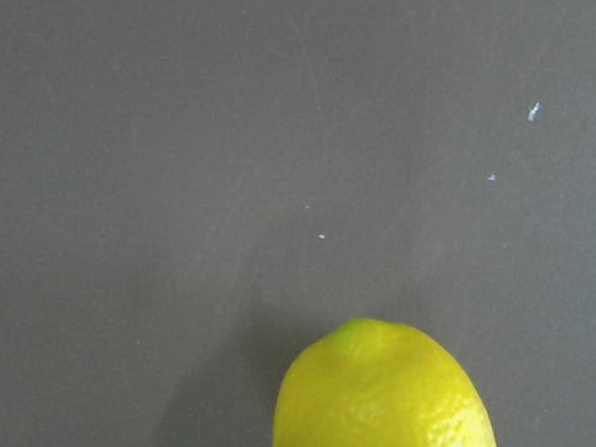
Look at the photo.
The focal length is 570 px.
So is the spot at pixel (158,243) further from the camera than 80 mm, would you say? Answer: yep
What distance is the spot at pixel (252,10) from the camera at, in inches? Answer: 7.7 in
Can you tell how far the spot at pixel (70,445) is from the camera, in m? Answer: 0.204 m
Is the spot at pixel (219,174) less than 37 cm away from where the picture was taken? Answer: yep
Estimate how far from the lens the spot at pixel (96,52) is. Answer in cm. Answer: 19.4 cm
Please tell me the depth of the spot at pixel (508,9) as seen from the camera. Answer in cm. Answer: 19.9 cm
